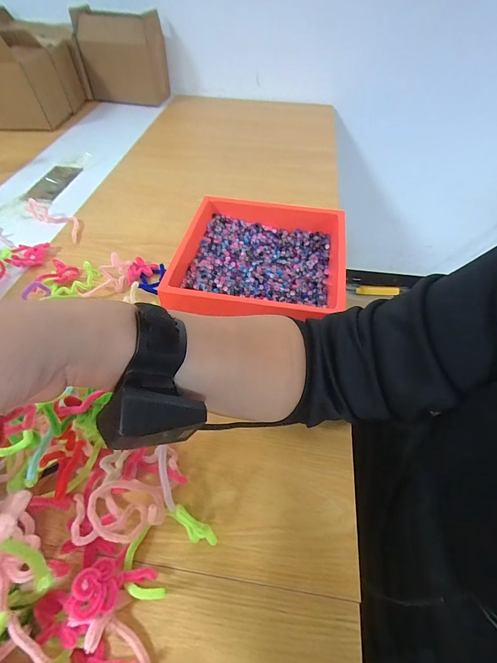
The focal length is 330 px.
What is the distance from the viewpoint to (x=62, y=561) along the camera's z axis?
0.916 ft

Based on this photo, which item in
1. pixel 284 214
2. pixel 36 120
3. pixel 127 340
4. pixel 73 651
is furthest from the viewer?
pixel 36 120

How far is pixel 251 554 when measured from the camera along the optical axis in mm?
288

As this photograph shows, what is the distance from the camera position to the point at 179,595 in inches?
10.55

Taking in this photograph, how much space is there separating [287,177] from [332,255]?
0.281 metres

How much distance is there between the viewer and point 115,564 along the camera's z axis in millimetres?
270

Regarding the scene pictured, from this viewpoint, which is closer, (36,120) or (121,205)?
(121,205)

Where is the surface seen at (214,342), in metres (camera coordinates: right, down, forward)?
(-0.026, 0.008, 0.246)

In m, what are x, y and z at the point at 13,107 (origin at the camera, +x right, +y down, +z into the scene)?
(-0.589, -0.561, 0.821)

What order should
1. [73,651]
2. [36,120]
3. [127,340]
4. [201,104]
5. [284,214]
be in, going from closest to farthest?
[127,340] → [73,651] → [284,214] → [36,120] → [201,104]

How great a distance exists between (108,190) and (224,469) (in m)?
0.605

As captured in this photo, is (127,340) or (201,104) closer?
(127,340)

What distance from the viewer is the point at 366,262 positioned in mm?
1628

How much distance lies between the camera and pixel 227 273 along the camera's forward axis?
48.6 centimetres

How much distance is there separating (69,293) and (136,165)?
405mm

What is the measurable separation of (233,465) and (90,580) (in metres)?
0.145

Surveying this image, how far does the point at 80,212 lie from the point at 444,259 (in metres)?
1.583

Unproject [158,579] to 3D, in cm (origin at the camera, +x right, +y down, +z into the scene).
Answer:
(-7.5, 20.7, 27.3)

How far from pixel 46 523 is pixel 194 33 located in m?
1.103

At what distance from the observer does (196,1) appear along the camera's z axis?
2.381ft

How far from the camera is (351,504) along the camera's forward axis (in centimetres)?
31.3

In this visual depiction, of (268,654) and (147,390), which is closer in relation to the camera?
(147,390)

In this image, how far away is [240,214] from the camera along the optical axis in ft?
1.825
